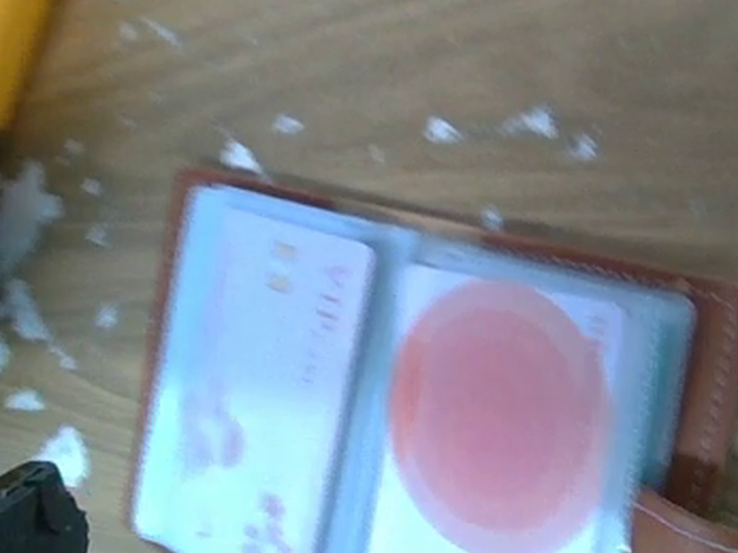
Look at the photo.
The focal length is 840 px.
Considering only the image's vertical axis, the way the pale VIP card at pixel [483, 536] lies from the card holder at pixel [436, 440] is down.
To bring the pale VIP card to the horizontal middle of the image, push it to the left.
